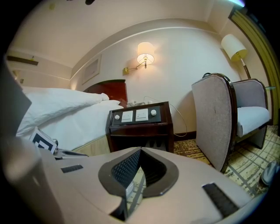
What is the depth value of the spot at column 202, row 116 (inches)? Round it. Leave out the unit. 19
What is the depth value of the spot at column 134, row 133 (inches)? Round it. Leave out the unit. 17
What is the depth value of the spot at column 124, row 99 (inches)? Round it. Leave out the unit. 40
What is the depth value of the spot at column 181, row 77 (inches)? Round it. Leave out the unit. 30
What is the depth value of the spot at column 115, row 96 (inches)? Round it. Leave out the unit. 41
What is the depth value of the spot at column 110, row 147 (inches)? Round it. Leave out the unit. 21
